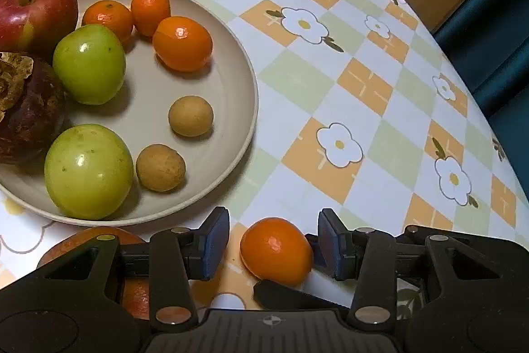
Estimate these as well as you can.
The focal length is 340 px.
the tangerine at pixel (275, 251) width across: 3.5 centimeters
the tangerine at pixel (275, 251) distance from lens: 14.7 centimeters
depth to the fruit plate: 18.9 centimeters
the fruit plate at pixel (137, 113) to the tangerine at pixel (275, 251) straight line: 11.2 centimeters
